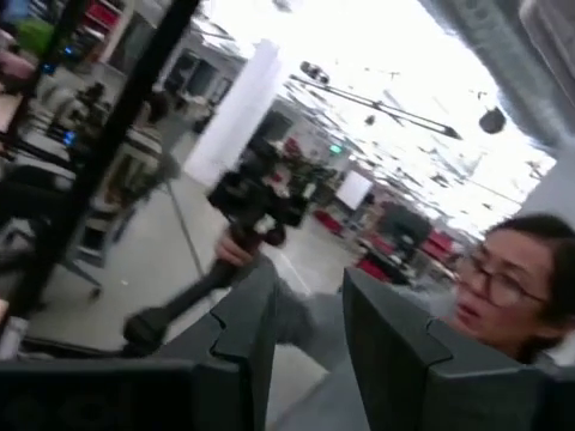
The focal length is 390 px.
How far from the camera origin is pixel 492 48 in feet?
11.065

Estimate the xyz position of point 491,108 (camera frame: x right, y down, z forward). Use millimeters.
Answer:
(2089, -1098, 4000)

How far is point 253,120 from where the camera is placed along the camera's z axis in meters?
5.210

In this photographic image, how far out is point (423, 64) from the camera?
429.9 cm

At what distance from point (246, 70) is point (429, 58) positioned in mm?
2251

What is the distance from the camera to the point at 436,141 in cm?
443.8

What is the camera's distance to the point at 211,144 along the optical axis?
530.0 cm

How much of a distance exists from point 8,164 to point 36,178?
12.3cm

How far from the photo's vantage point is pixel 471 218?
4.183 metres

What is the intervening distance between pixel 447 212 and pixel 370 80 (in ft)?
5.880

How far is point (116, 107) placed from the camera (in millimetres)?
569

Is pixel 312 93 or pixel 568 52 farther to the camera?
pixel 312 93

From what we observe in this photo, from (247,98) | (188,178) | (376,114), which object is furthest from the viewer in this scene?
(188,178)

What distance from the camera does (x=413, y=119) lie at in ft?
14.796

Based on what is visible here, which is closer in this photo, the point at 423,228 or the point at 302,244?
the point at 423,228

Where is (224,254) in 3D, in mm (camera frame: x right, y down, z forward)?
(-109, 67, 668)

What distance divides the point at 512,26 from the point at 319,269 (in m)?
3.390
